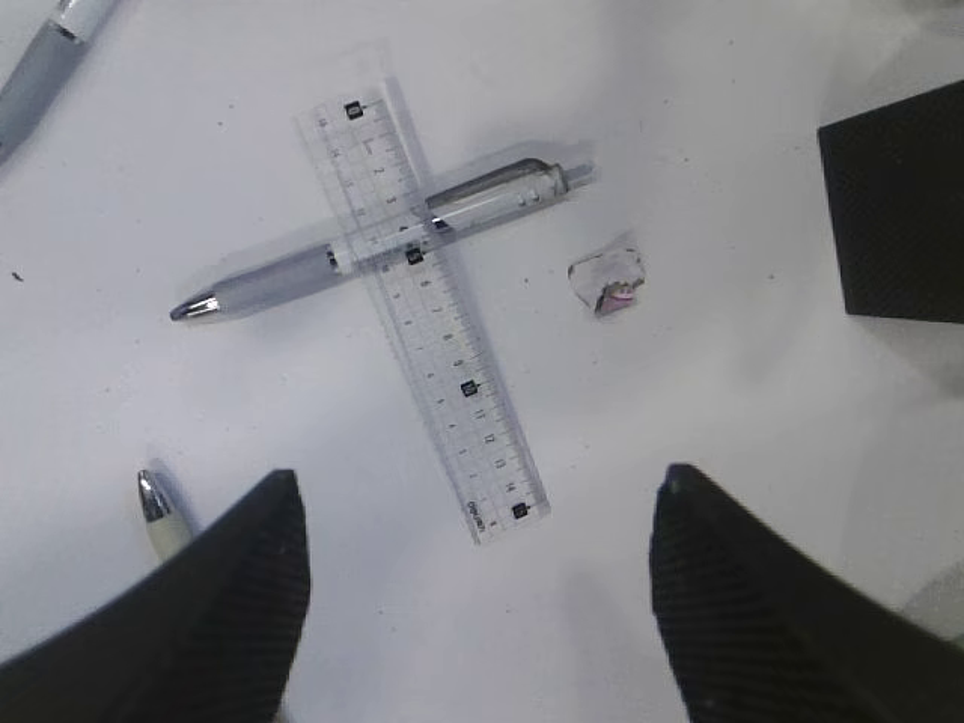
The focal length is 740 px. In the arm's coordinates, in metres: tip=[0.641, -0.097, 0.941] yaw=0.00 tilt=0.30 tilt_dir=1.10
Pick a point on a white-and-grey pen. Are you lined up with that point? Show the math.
White-and-grey pen: pixel (54, 51)
Where the gripper would land: (415, 342)
Gap right in the picture ≈ -0.108 m
Gap up in the picture ≈ 0.093 m
Picture right, in the arm's axes = (cos(yaw), sin(yaw)) = (cos(0.00), sin(0.00)) = (1.000, 0.000)
Picture up, in the arm's axes = (-sin(yaw), cos(yaw)) = (0.000, 1.000)
Move = gap right · picture right + gap up · picture up = -0.108 · (1.000, 0.000) + 0.093 · (0.000, 1.000) = (-0.108, 0.093) m
Goal = tip + move = (0.641, -0.097) + (-0.108, 0.093) = (0.533, -0.004) m
Distance to move = √((-0.108)² + 0.093²) = 0.143 m
Lined up (within 0.02 m)? 0.143 ≥ 0.02, so no
